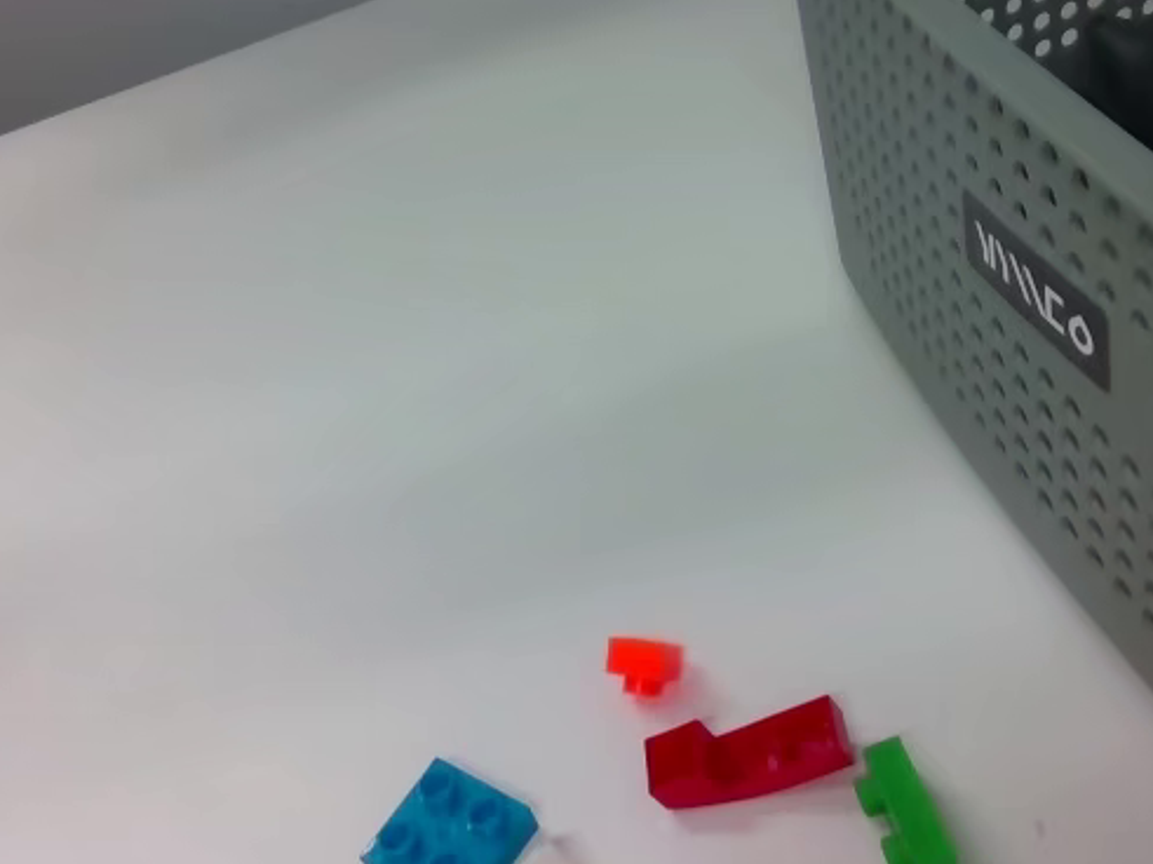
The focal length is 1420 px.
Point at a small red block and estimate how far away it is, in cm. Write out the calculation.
Position in the image: (644, 663)
Endpoints: (607, 669), (684, 669)
Size in pixels = 684 - 607 = 77 px
True size ≈ 2.1 cm
Depth = focal length × true size / size in pixels = 1420 × 2.1 / 77 = 38.7 cm
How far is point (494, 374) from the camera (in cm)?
48.3
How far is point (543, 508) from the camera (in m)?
0.43
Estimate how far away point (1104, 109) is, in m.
0.48
